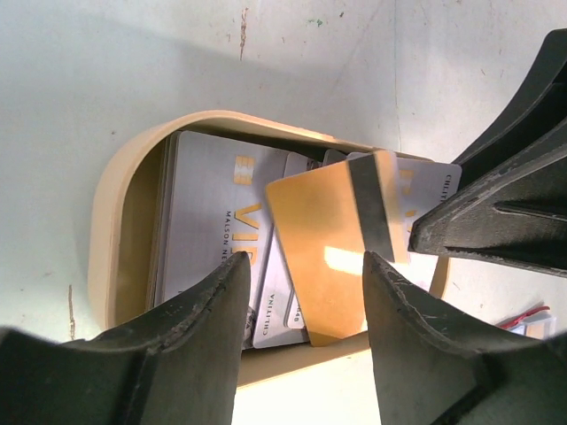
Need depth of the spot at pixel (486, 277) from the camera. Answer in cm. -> 35.0 centimeters
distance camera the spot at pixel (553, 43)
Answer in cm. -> 16.9 centimeters
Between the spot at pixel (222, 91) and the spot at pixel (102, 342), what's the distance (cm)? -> 13.4 centimeters
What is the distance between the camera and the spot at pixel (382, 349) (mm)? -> 104 millimeters
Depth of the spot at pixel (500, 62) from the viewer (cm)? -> 32.7 centimeters
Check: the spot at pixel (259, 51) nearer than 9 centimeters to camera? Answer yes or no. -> no
